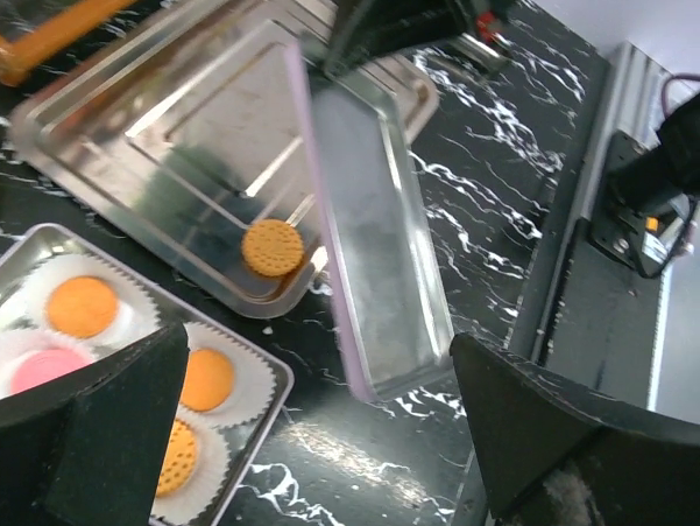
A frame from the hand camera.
1. Scanning the image like a line of Arabic text, which would you come to first, the round orange cookie located at (209, 378) or the pink cookie located at (43, 366)?
the round orange cookie
2. Is a small leftward camera yaw a good way to centre the pink cookie located at (43, 366)?
yes
